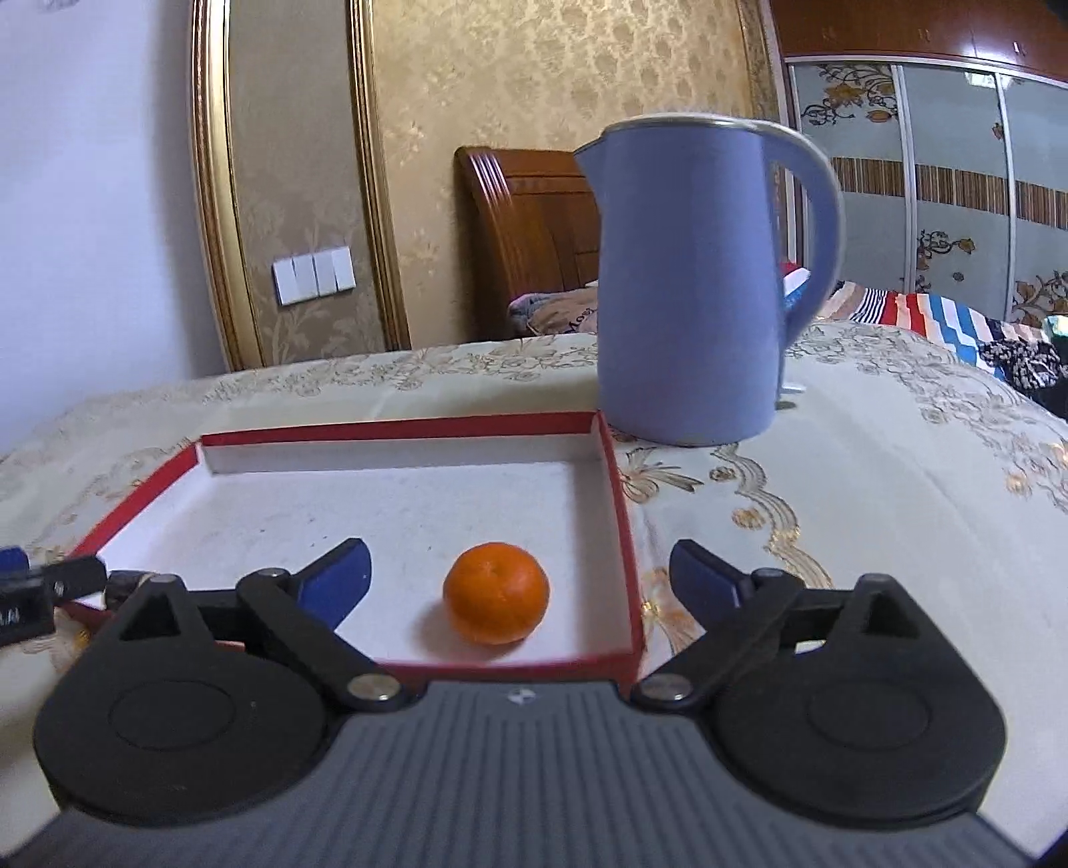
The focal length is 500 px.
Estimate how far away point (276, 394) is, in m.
0.533
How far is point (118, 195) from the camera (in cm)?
68.2
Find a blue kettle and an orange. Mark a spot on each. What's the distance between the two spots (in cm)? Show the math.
Blue kettle: pixel (694, 281), depth ≈ 30.8 cm
Orange: pixel (496, 591), depth ≈ 18.4 cm
Difference across the image ≈ 20.3 cm
Depth difference = 30.8 - 18.4 = 12.4 cm
Distance = √(difference across the image² + depth difference²) = √(20.3² + 12.4²) = 23.8 cm
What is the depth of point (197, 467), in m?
0.338
